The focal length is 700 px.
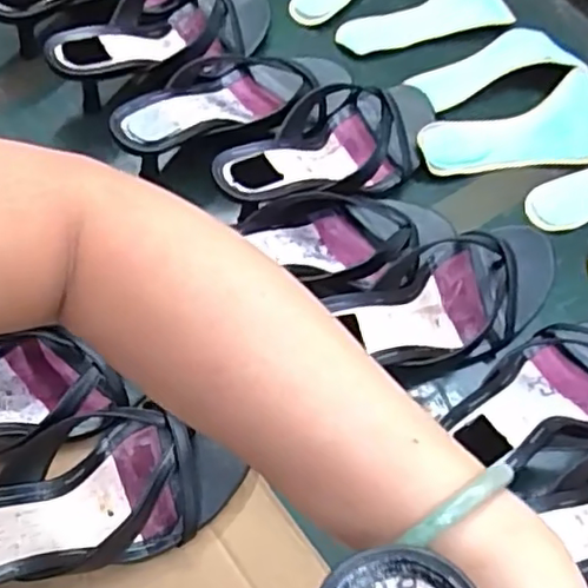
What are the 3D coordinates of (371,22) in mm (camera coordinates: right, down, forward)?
(73, -265, 760)

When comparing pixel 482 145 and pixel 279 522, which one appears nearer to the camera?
pixel 279 522

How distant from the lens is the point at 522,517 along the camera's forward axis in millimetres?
231

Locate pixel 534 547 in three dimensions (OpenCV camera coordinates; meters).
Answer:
(0.076, 0.080, 0.224)

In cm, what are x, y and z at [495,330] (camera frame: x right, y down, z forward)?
(15.0, 3.0, 55.6)

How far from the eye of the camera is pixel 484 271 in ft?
1.946

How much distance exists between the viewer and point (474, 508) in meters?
0.230

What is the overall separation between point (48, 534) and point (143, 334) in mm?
198

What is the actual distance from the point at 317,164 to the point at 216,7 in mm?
208

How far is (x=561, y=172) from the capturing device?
68.3cm

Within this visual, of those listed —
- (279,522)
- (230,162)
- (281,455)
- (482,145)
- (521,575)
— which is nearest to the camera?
(521,575)

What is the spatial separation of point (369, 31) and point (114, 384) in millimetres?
482

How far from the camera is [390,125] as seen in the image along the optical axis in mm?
646

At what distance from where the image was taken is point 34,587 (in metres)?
0.393

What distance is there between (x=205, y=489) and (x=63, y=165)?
236mm

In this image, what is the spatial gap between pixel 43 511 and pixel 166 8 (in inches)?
20.38

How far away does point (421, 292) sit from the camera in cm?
56.2

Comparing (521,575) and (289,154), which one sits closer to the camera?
(521,575)

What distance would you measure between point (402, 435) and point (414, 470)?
0.013 m

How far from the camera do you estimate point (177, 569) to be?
16.29 inches

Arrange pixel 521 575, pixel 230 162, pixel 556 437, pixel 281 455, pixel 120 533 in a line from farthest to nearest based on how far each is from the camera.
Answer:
pixel 230 162 > pixel 556 437 > pixel 120 533 > pixel 281 455 > pixel 521 575

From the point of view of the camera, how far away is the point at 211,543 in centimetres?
42.4

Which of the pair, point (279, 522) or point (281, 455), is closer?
point (281, 455)
